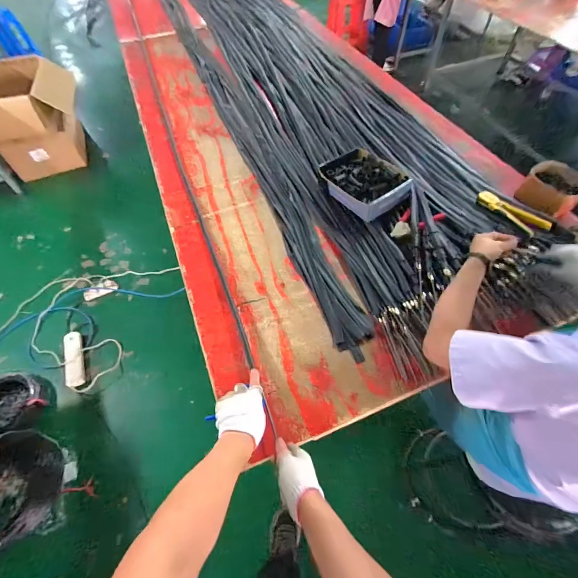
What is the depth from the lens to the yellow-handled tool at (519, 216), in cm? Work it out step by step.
Opposite edges: (477, 195), (549, 231)
True span across the view ≈ 23.4 cm
Span in the image = √((549 − 477)² + (231 − 195)²) = 80 px
Focal length ≈ 310 px
Distance = focal length × true span ÷ span in the image = 310 × 23.4 ÷ 80 = 90.7 cm
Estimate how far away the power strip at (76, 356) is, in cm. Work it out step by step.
Opposite edges: (71, 331), (76, 388)
True span across the view ≈ 29.1 cm
Span in the image = √((76 − 71)² + (388 − 331)²) = 57 px
Distance = focal length × true span ÷ span in the image = 310 × 29.1 ÷ 57 = 158.3 cm
